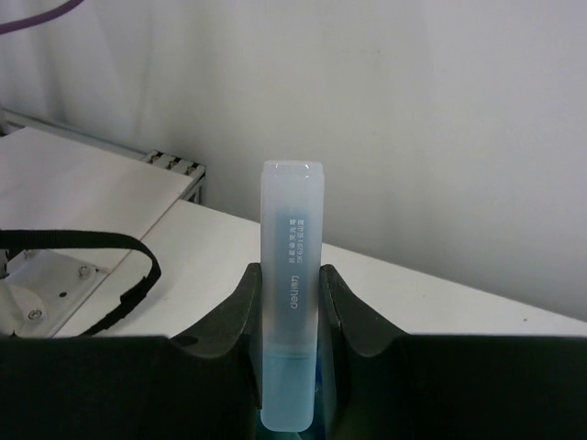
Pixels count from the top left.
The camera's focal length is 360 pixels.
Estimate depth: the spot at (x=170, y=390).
4.4 centimetres
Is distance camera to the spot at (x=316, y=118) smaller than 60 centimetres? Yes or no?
yes
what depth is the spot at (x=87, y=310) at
34.1 centimetres
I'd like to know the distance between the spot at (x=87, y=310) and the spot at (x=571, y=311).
68.3 centimetres
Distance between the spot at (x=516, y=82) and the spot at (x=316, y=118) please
24.6 centimetres
